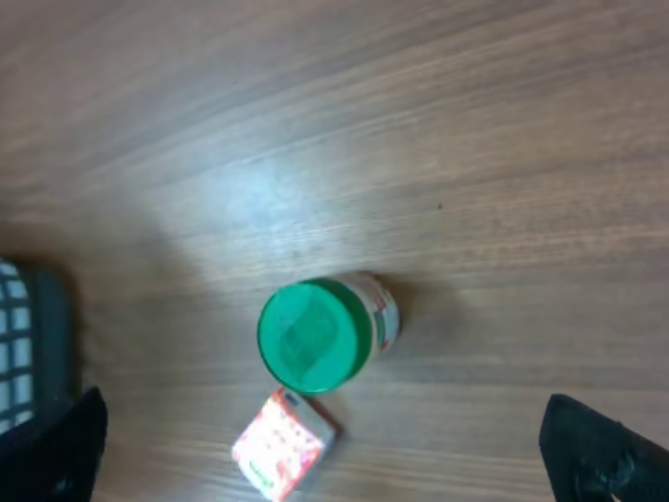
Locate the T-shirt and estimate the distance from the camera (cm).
I don't see the T-shirt anywhere in the frame.

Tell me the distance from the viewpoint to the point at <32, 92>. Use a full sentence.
The distance between the lens and the point at <32, 92> is 49.4 centimeters.

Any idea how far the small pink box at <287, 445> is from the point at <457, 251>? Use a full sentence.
A straight line from the small pink box at <287, 445> to the point at <457, 251> would be 19.0 centimeters long.

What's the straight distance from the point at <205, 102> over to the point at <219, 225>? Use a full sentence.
The point at <205, 102> and the point at <219, 225> sit about 10.9 centimeters from each other.

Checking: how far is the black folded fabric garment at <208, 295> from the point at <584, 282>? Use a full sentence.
I can't find the black folded fabric garment in this picture.

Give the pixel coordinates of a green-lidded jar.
<317, 335>

